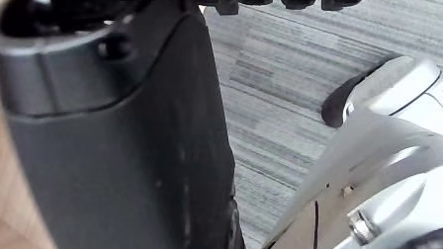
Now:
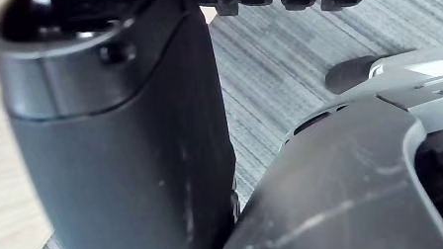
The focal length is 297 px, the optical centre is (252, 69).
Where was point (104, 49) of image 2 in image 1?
on the gripper
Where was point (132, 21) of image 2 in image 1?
on the gripper
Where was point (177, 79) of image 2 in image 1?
on the gripper
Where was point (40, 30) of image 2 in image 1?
on the gripper
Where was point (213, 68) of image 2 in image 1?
on the gripper
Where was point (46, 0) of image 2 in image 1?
on the gripper
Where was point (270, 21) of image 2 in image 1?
hidden
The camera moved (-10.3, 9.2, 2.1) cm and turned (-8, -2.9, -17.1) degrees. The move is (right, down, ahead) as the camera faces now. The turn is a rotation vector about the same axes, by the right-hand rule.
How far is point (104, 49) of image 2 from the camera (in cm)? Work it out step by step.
Same point in image 1: it moves with the camera, so can't triangulate
Depth ≈ 4.7 cm
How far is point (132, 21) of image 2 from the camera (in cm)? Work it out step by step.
Same point in image 1: it moves with the camera, so can't triangulate
Depth ≈ 4.9 cm
